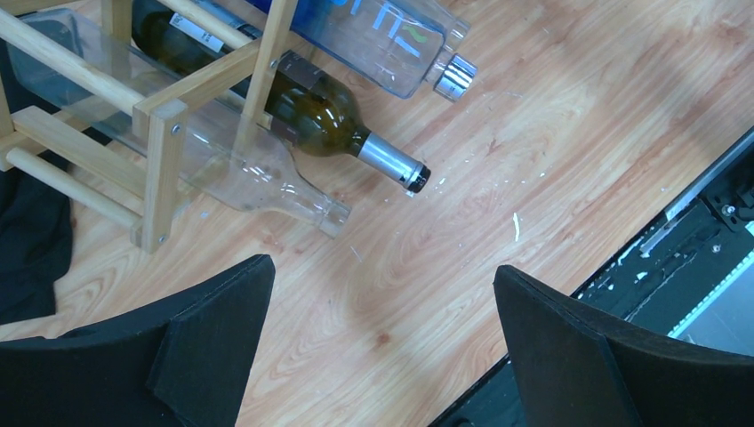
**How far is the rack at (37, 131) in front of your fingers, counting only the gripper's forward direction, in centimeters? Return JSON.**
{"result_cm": 12.7}

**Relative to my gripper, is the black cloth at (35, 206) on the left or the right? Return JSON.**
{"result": "left"}

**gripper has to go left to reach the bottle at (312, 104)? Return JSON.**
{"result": true}

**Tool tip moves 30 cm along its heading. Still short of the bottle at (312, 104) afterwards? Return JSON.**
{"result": false}

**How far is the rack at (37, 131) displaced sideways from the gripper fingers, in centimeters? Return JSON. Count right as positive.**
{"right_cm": -24.0}

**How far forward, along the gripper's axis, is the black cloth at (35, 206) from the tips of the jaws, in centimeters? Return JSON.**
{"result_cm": 16.4}

